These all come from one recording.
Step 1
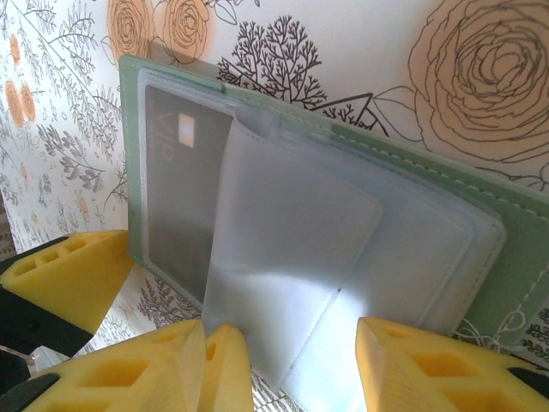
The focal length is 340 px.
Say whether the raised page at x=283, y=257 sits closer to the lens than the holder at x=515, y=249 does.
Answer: no
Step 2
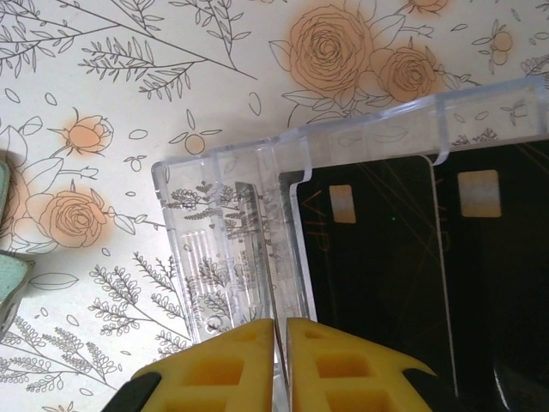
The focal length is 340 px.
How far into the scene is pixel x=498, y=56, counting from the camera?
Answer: 16.8 centimetres
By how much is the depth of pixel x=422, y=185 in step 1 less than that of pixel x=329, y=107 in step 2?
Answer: 8.2 centimetres
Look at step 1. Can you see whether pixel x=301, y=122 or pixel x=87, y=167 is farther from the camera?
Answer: pixel x=87, y=167
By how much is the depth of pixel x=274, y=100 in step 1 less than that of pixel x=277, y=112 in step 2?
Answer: 5.7 centimetres
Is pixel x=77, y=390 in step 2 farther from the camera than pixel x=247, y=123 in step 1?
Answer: yes
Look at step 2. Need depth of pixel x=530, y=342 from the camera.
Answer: 7.3 centimetres
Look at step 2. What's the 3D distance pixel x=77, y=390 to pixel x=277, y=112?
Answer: 16.5 centimetres
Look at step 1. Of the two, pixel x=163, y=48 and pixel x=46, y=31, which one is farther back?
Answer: pixel x=46, y=31
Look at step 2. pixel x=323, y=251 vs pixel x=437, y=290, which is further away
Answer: pixel x=323, y=251
